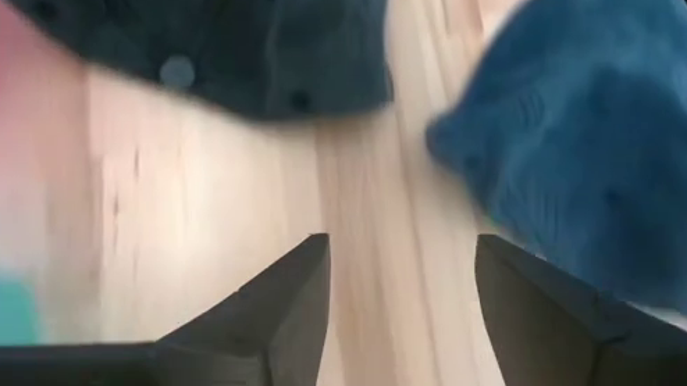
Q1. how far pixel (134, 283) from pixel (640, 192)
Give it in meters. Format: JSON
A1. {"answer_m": 0.279}

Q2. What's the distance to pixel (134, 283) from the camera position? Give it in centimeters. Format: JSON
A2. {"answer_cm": 22.4}

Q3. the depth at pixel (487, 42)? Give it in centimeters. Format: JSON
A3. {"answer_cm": 28.2}

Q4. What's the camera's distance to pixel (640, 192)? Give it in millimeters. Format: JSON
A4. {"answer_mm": 253}

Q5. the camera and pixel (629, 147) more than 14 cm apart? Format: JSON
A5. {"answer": true}

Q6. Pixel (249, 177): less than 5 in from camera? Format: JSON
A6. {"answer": false}

